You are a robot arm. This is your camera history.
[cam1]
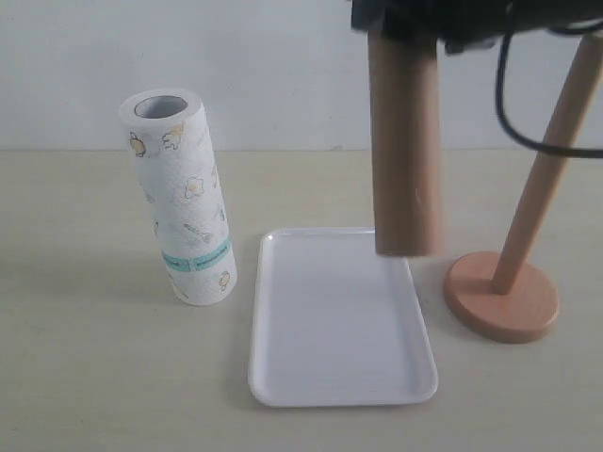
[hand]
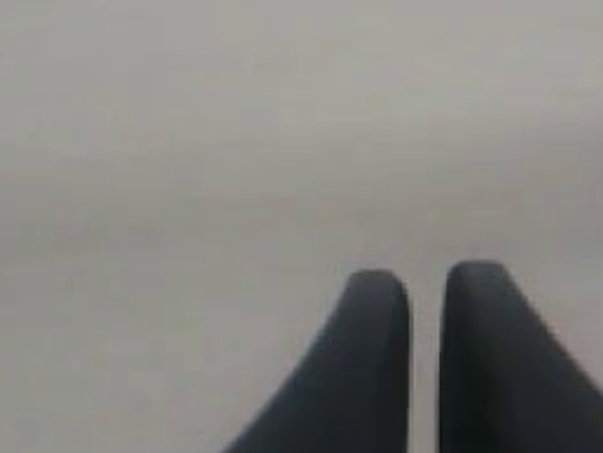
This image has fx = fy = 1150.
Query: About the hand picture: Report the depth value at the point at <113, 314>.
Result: The image puts the point at <113, 314> at a depth of 40.6 centimetres.
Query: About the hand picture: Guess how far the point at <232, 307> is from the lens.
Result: The point at <232, 307> lies at roughly 39.7 centimetres from the camera.
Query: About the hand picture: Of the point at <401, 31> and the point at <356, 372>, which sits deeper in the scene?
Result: Seen from the camera, of the point at <401, 31> and the point at <356, 372> the further one is the point at <401, 31>.
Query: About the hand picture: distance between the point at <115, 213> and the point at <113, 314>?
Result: The segment joining the point at <115, 213> and the point at <113, 314> has a length of 5.6 centimetres.
